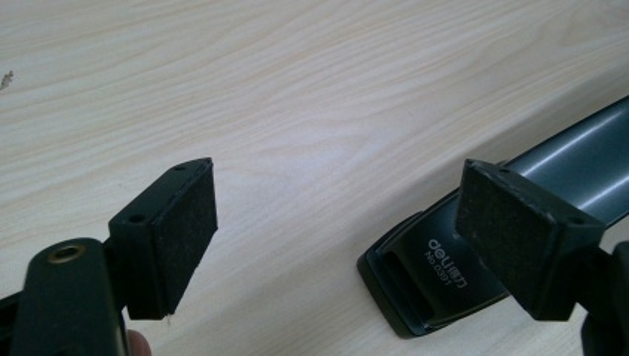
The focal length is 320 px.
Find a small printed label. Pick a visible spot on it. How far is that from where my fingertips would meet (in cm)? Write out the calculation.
Where the fingertips would meet: at (343, 183), depth: about 11.2 cm
Small printed label: at (442, 263), depth: about 13.2 cm
Forward = object depth - fingertip depth = 13.2 - 11.2 = 2.0 cm
Right of the fingertips: about 4.3 cm
Down from the fingertips: about 3.3 cm
Total distance = sqrt(forward^2 + right^2 + down^2) = sqrt(2.0^2 + 4.3^2 + 3.3^2) = 5.8 cm
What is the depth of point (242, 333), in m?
0.15
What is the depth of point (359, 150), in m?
0.20
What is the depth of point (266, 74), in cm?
22.7
